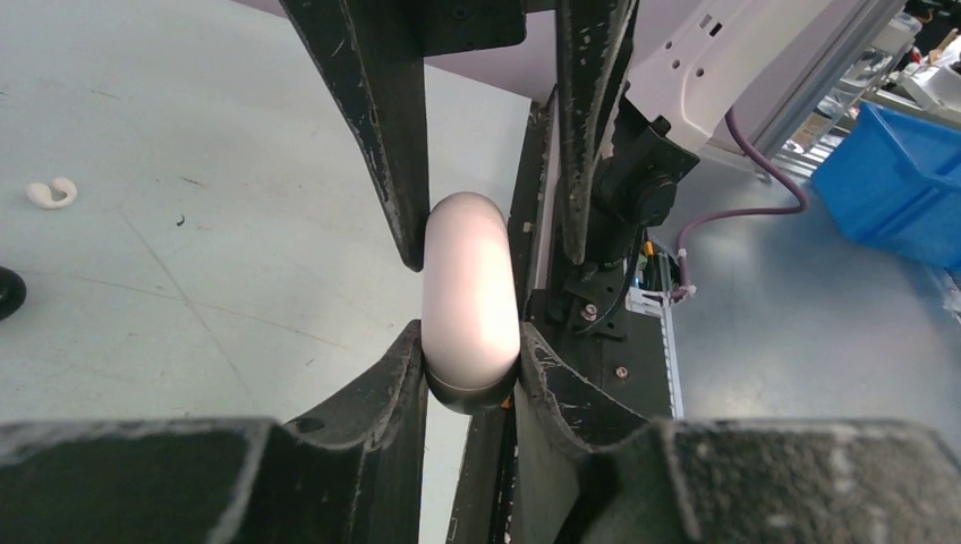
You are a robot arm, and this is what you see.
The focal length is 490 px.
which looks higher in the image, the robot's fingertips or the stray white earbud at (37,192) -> The stray white earbud at (37,192).
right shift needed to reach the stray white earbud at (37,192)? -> Nope.
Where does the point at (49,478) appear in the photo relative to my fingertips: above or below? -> Below.
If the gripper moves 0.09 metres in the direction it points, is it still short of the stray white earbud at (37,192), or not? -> Yep.
